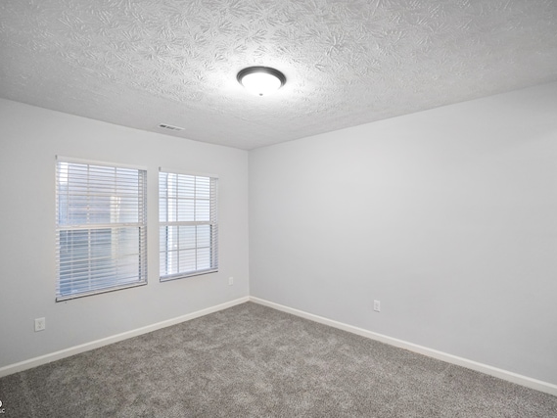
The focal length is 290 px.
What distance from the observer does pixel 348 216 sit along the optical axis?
11.7 ft

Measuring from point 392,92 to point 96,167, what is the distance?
10.2 ft

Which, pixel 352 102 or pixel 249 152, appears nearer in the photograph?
pixel 352 102

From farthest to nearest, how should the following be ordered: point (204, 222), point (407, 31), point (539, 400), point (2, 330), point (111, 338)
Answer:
1. point (204, 222)
2. point (111, 338)
3. point (2, 330)
4. point (539, 400)
5. point (407, 31)

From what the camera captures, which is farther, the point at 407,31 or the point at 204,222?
the point at 204,222

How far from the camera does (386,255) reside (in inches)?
126

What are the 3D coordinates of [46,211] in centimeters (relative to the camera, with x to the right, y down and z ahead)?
(-225, 3, 290)

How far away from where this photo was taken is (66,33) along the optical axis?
5.49ft

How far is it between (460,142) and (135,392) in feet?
11.7

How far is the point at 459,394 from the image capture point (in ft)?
7.36

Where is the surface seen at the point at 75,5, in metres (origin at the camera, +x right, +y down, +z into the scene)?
(-0.98, -0.99, 1.45)

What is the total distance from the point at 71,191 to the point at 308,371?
295cm

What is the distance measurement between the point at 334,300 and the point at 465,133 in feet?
7.73

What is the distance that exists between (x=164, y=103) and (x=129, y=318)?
97.2 inches

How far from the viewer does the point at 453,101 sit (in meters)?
2.65

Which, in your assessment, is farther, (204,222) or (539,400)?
(204,222)

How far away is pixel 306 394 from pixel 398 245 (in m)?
1.73

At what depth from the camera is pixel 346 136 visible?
356 cm

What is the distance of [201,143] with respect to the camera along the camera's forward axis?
4.18m

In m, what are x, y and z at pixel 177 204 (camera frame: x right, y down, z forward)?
(-1.35, -0.07, 3.96)

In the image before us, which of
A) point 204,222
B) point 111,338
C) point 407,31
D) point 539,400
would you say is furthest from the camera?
point 204,222

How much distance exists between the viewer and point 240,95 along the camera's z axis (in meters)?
2.53

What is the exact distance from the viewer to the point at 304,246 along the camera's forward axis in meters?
4.03
